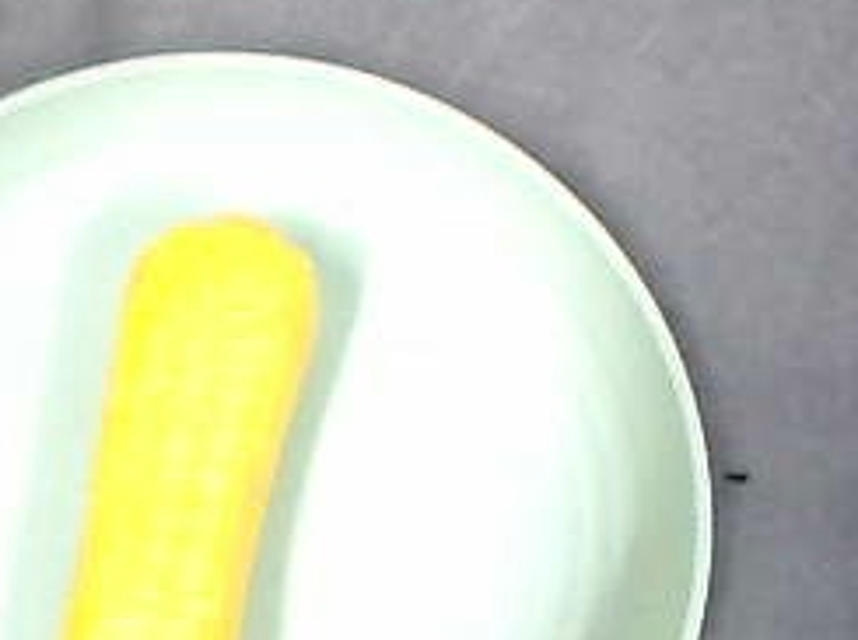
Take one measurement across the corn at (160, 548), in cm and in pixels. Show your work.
Actual size ≈ 3.3 cm
Endpoints: (83, 531), (254, 570)
Size in the image = √((254 - 83)² + (570 - 531)²) = 175 px
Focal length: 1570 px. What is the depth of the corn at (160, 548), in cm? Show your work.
Depth = focal length · actual size / size in the image = 1570 · 3.3 / 175 = 29.6 cm
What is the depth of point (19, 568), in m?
0.33
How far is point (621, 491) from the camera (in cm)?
33.2
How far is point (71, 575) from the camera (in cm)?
33.1
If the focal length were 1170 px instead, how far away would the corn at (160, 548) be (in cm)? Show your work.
Depth = focal length · actual size / size in the image = 1170 · 3.3 / 175 = 22.1 cm
